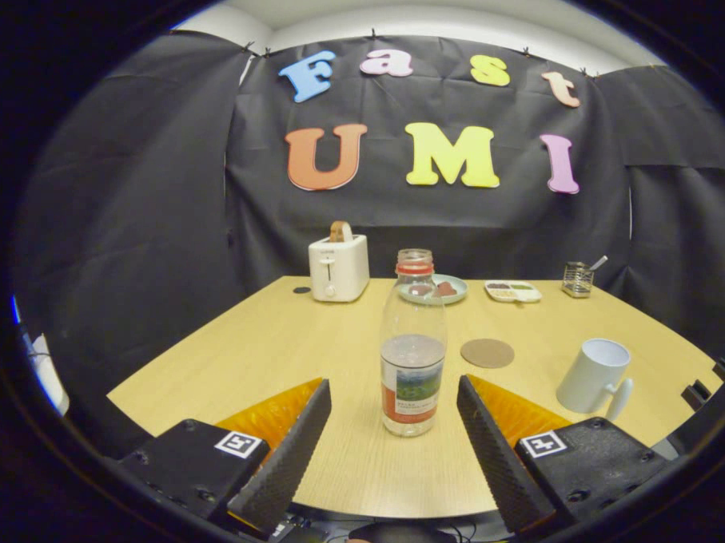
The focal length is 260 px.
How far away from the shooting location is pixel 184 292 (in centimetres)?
81.2

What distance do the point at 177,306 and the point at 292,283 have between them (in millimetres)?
476

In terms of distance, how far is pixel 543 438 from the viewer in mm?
56

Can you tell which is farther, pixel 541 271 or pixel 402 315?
pixel 541 271

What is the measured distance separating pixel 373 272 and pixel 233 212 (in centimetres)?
65.7

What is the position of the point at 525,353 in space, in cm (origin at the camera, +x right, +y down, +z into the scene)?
(28.4, 16.5, 37.6)

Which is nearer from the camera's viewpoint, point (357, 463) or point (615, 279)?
point (357, 463)

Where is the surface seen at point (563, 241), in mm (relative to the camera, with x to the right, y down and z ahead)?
(858, -163, 879)

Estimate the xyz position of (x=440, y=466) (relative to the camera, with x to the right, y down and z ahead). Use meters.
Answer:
(0.071, 0.229, 0.185)

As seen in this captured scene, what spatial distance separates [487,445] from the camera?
0.247 feet

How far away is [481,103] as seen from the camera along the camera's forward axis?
2.727 ft

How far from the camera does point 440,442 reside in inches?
8.69

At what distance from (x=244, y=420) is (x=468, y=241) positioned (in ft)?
3.152

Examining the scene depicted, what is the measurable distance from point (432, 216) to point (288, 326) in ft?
2.210

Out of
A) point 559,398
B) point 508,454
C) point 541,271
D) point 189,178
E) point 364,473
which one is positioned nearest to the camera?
point 508,454

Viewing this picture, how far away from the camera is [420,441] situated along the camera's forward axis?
0.227 m

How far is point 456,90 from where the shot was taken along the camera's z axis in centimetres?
83.4

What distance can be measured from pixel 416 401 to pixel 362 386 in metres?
0.141

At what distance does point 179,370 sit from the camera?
34.5 centimetres

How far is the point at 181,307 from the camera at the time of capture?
0.799m

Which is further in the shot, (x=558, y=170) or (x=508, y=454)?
(x=558, y=170)

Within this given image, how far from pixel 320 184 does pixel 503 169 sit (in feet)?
2.378

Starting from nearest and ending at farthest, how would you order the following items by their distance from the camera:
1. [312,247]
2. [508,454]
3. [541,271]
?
[508,454] < [312,247] < [541,271]
